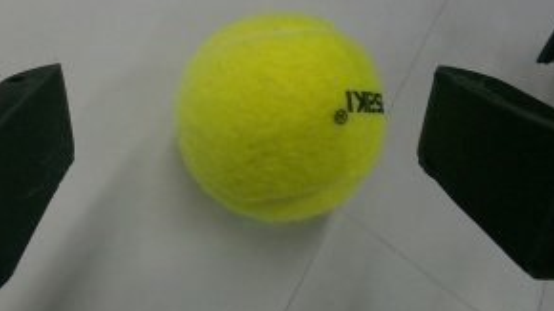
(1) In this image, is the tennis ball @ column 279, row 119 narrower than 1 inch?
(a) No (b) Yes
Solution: a
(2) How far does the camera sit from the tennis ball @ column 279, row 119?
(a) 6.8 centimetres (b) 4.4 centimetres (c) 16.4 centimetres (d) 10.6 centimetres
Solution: d
